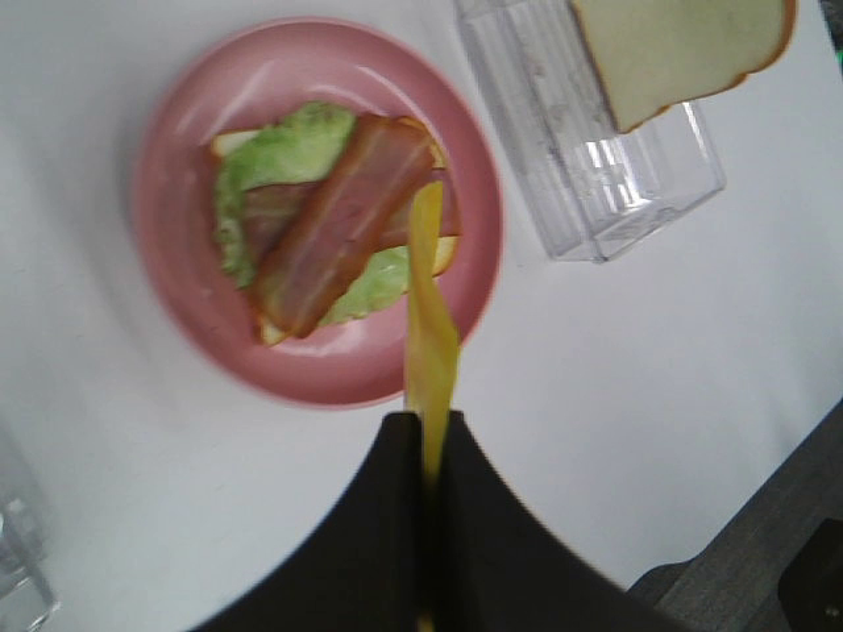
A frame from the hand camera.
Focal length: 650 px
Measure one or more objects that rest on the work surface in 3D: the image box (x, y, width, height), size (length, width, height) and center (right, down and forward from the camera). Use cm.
1. pink plate: [133, 18, 369, 388], [19.9, 19.6, 2.8], [-4.9, -5.8, 35.7] cm

